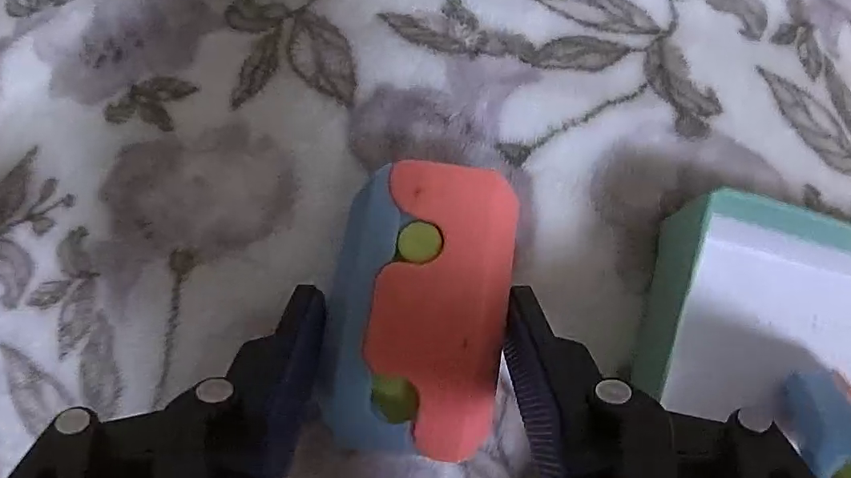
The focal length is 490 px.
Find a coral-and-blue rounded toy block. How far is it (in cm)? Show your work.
Location: (431, 309)
Edges: (328, 297), (507, 321)
Size in the image = √((507 − 328)² + (321 − 297)²) = 181 px
Real size ≈ 4.2 cm
Depth = focal length × real size ÷ size in the image = 490 × 4.2 ÷ 181 = 11.4 cm
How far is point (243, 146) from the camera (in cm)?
14.3
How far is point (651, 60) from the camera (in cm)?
14.9
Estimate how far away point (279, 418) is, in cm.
7.8
